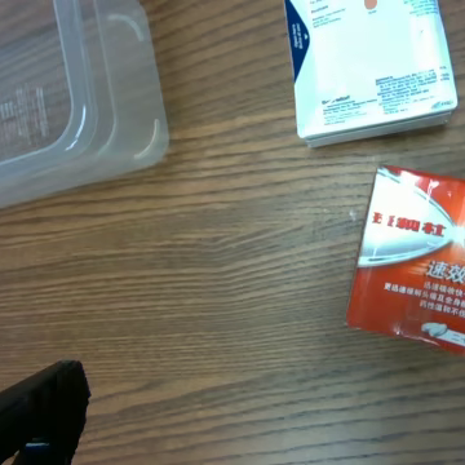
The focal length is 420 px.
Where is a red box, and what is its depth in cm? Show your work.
Position in the image: (441, 218)
Opposite edges: (413, 339), (448, 179)
Size in the image = sqrt((448 - 413)^2 + (339 - 179)^2) = 164 px
True size ≈ 8.3 cm
Depth = focal length * true size / size in the image = 420 * 8.3 / 164 = 21.3 cm
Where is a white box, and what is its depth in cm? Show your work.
Position in the image: (368, 45)
Opposite edges: (294, 74), (449, 59)
Size in the image = sqrt((449 - 294)^2 + (74 - 59)^2) = 156 px
True size ≈ 7.6 cm
Depth = focal length * true size / size in the image = 420 * 7.6 / 156 = 20.5 cm
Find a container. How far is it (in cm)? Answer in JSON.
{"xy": [18, 102], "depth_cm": 30.5}
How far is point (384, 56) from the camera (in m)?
0.207
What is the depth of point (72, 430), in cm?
9.1
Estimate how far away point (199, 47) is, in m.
0.271
